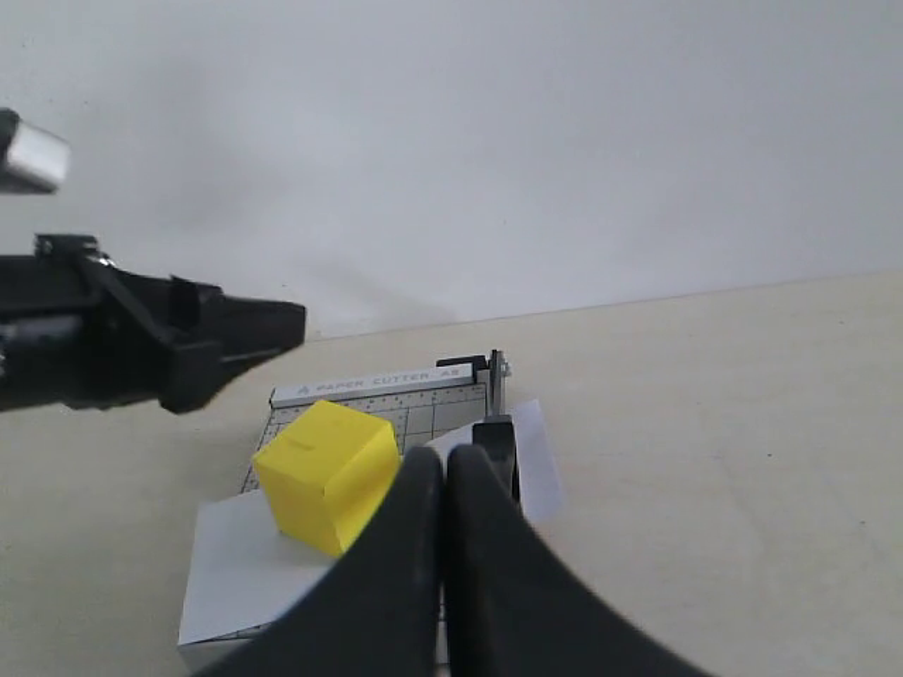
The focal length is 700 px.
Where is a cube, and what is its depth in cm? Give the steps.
Pixel: (328, 468)
Endpoints: (289, 535), (352, 410)
Size in the image = √((352 - 289)² + (535 - 410)²) = 140 px
Real size ≈ 8.5 cm
Distance = focal length · real size / size in the image = 700 · 8.5 / 140 = 42.5 cm
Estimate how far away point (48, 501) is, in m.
0.568
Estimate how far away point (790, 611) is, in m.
0.380
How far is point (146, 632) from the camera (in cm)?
44.0
